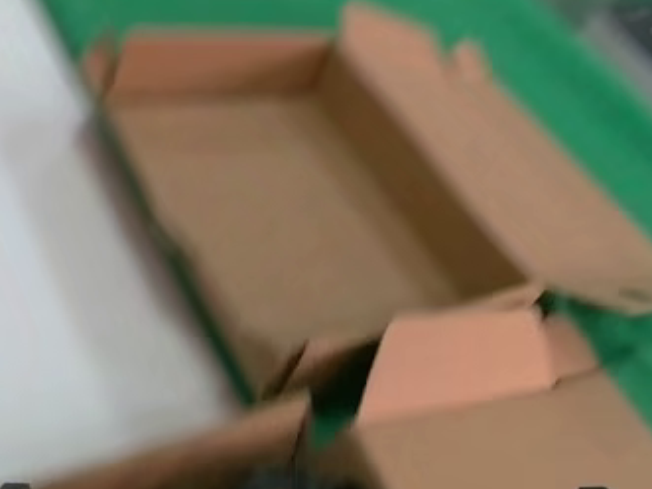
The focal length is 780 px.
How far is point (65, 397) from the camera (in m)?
0.37
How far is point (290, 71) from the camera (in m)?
0.58
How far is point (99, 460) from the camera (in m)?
0.35
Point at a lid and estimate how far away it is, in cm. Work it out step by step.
Position in the image: (530, 198)
Endpoints: (352, 5), (646, 312)
Apparent size = √((646 - 352)² + (312 - 5)²) = 425 px
Actual size ≈ 31.4 cm
Depth = focal length · actual size / apparent size = 780 · 31.4 / 425 = 57.6 cm
